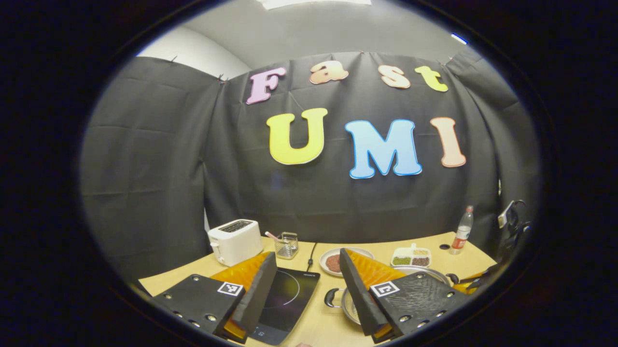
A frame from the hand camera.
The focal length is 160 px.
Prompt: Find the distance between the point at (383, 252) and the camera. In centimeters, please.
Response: approximately 55.4 cm

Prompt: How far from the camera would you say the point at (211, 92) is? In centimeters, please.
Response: approximately 98.7 cm

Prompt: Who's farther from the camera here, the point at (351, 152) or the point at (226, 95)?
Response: the point at (226, 95)

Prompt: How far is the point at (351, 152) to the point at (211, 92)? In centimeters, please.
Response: approximately 133.1 cm

